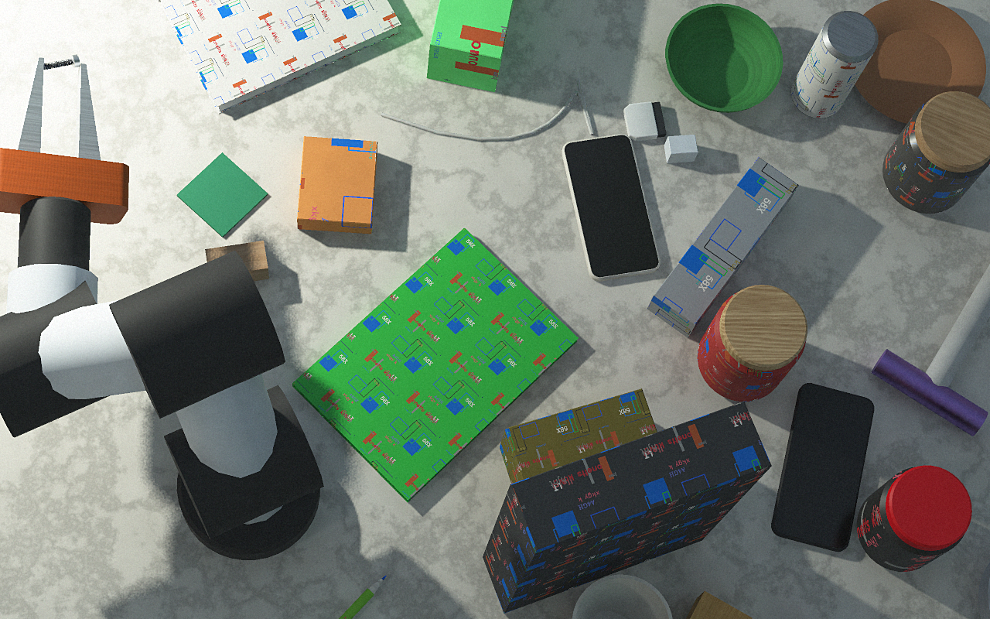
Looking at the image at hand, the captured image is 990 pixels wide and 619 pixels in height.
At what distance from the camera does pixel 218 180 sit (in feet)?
5.751

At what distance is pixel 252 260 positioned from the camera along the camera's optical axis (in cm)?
170.3

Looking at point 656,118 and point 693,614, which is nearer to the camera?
point 693,614

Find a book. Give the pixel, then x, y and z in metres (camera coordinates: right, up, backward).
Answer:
[435,364], at (-0.055, -0.050, -1.705)

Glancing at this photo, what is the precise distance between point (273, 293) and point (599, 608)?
1.376ft

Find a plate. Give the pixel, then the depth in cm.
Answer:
(920,57), 185.3 cm

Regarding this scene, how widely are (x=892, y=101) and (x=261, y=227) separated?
634 millimetres

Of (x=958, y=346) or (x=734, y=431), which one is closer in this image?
(x=734, y=431)

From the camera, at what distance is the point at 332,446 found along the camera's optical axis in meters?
1.684

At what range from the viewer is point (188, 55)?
70.64 inches

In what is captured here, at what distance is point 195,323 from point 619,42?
25.29 inches

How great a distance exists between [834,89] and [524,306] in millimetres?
362

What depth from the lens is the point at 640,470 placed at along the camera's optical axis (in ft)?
4.587

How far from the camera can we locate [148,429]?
5.498ft

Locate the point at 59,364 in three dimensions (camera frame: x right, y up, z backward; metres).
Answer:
(-0.344, -0.044, -1.458)

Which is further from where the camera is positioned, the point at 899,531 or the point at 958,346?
the point at 958,346

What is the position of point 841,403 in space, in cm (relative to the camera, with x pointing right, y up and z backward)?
(32.5, -8.8, -172.7)

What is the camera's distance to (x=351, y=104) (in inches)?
70.58

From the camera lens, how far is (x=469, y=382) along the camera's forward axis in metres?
1.702
